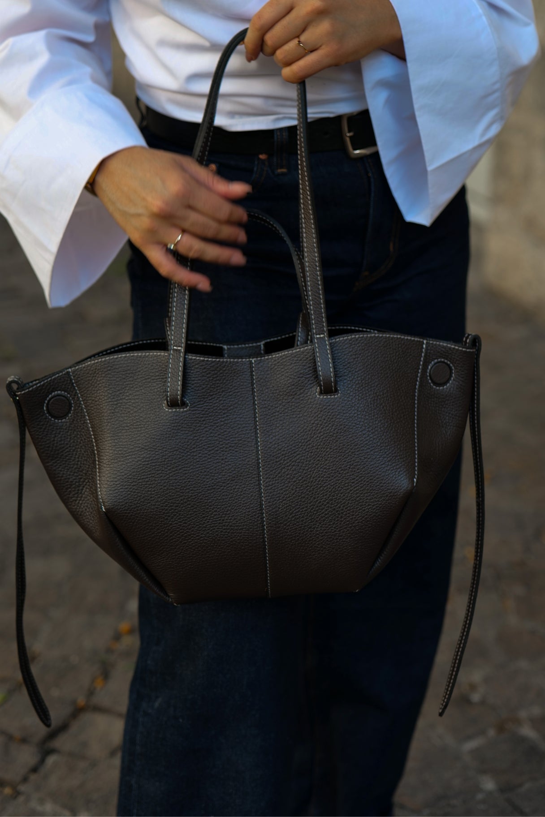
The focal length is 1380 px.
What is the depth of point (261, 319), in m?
1.350
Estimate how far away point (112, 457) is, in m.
1.204
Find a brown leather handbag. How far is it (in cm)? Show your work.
Position in the image: (253, 448)
Edges: (22, 492), (478, 403)
Size in pixels = √((478 − 22)² + (492 − 403)²) = 465 px
Actual size ≈ 41.0 cm
Distance = focal length × actual size ÷ size in pixels = 1380 × 41.0 ÷ 465 = 121.7 cm
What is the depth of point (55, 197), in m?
1.231
